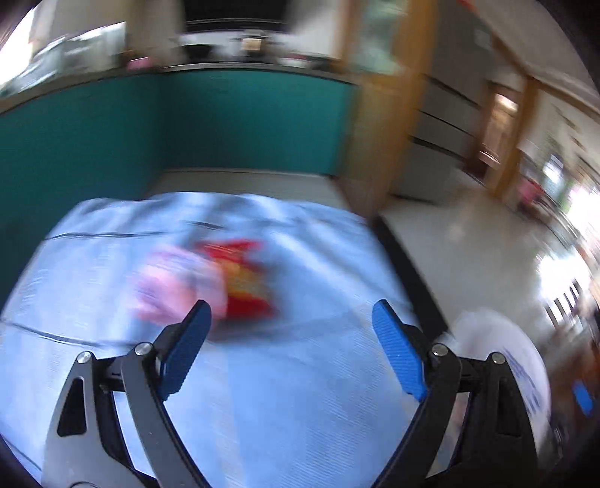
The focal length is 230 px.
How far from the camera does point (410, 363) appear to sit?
0.225 feet

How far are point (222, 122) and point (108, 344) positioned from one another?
1.49m

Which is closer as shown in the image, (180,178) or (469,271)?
(469,271)

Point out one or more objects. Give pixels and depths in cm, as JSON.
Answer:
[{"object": "pink plastic bag", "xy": [176, 285], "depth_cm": 15.5}, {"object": "light blue cloth", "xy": [262, 375], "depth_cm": 16.2}, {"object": "red snack wrapper", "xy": [245, 285], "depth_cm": 21.6}]

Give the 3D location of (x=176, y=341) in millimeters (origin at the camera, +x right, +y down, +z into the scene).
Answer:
(-44, 38, 75)

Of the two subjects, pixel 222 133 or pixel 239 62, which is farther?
pixel 222 133

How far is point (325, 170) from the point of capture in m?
1.63

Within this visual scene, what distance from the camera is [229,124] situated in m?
1.34

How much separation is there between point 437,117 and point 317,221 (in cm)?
157.4

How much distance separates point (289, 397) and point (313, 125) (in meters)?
1.54

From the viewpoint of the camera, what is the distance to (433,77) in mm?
1020

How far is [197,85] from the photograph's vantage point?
1128 mm

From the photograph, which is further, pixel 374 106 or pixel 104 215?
pixel 374 106

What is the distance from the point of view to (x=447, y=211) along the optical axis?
5.543 feet

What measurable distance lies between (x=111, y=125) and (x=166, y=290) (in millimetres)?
1037

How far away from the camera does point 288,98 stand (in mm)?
1266

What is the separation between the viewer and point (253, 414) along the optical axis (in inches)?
5.33

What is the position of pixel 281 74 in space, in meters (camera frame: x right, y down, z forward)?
(-0.055, -1.033, 1.158)
